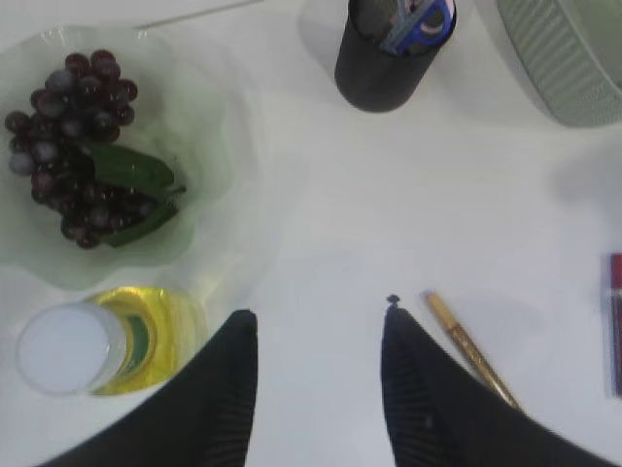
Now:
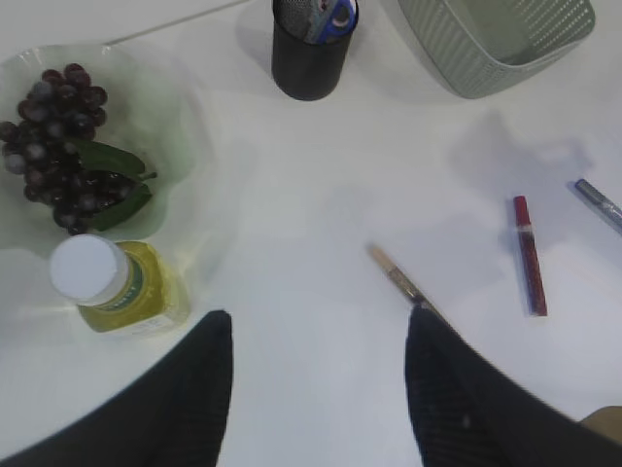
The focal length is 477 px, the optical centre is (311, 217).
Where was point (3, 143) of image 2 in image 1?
[12, 136]
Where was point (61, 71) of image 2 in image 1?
[88, 57]
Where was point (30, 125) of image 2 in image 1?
[43, 119]
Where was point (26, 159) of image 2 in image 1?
[34, 159]
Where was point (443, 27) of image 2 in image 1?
[554, 39]
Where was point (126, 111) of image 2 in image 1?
[160, 108]
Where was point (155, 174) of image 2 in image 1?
[184, 188]
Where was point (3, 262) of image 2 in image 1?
[3, 271]
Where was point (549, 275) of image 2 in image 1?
out of view
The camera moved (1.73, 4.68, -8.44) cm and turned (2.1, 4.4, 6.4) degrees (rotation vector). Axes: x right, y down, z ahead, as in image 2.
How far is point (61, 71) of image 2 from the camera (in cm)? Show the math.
Match in image 1: (88, 57)
Lens distortion: small
Without the rotation = (88, 57) rotated by (-2.1, -4.4, -6.4) degrees = (28, 99)
Shift in x = 28 - 61 = -33 px
Pixels from centre = 28 - 311 = -283 px
Depth = (focal length * move right - pixels from centre * move ahead) / shift = (477 * 1.73 - (-283) * (-8.44)) / (-33) = (825.21 - 2388.52) / (-33) = -1563.31 / (-33) = 47.4 cm
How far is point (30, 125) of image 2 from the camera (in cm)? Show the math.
Match in image 1: (43, 119)
Lens distortion: small
Without the rotation = (43, 119) rotated by (-2.1, -4.4, -6.4) degrees = (-15, 167)
Shift in x = -15 - 30 = -45 px
Pixels from centre = -15 - 311 = -326 px
Depth = (focal length * move right - pixels from centre * move ahead) / shift = (477 * 1.73 - (-326) * (-8.44)) / (-45) = (825.21 - 2751.44) / (-45) = -1926.23 / (-45) = 42.8 cm
